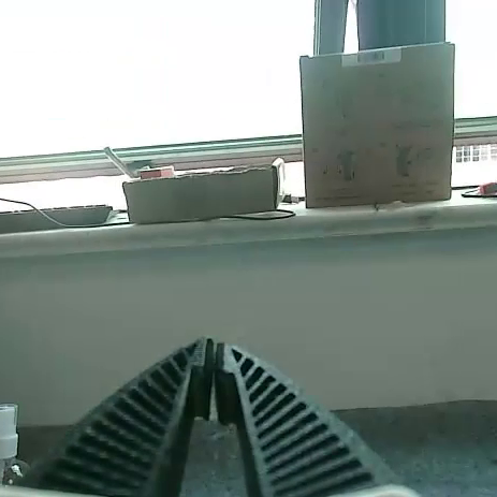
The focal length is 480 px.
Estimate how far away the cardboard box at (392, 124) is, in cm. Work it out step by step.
True size ≈ 17.2 cm
Endpoints: (303, 129), (453, 121)
Apparent size = √((453 − 303)² + (129 − 121)²) = 150 px
Distance from the camera = focal length × true size ÷ apparent size = 480 × 17.2 ÷ 150 = 55.0 cm
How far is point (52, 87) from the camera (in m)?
0.835
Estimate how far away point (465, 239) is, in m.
0.554
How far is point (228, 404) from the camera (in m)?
0.116
